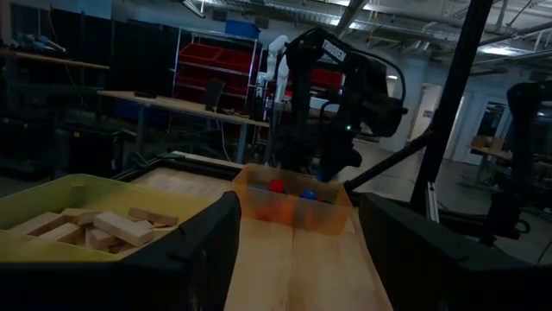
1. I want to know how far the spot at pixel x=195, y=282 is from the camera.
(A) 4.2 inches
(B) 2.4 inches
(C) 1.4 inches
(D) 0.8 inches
(B)
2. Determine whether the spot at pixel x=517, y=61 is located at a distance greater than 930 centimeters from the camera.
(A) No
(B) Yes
(A)
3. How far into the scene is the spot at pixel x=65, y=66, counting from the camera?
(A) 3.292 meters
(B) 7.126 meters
(A)
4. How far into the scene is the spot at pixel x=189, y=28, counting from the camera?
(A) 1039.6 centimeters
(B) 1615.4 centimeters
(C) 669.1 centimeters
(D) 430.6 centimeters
(D)
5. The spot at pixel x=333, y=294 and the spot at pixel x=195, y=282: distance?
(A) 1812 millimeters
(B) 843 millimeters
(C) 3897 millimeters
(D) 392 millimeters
(D)
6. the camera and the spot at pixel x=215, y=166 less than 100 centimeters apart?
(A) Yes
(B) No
(A)
